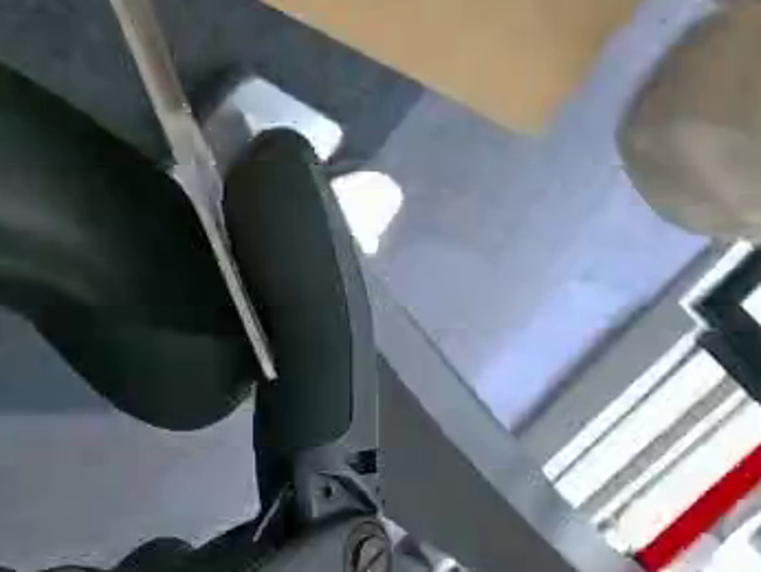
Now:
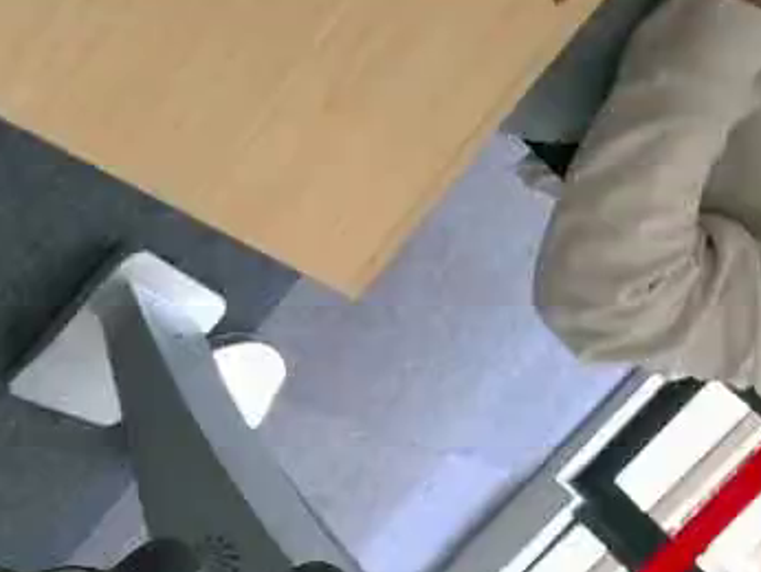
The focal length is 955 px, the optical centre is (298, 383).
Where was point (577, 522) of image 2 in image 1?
[699, 347]
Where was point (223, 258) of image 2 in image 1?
[338, 82]
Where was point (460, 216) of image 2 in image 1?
hidden
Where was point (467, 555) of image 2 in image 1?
[581, 382]
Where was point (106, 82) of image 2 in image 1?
out of view
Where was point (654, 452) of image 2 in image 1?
out of view
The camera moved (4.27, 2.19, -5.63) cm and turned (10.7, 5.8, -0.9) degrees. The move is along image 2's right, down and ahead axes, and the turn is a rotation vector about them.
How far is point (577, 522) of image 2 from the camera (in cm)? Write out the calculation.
In image 1: (699, 347)
Lens distortion: small
With the camera's turn undone = (699, 347) rotated by (-10.7, -5.8, 0.9) degrees = (592, 530)
Parallax in x = 592 - 577 = 15 px
Pixels from centre = 592 - 298 = 294 px
Depth = (focal length · move right - pixels from centre · move ahead) / parallax = (955 · 4.27 - 294 · (-5.63)) / 15 = (4077.85 - (-1655.22)) / 15 = 5733.07 / 15 = 382.2 cm
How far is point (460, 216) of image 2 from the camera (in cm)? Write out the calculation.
In image 1: hidden, so can't triangulate
Depth by eye ≈ 212.9 cm
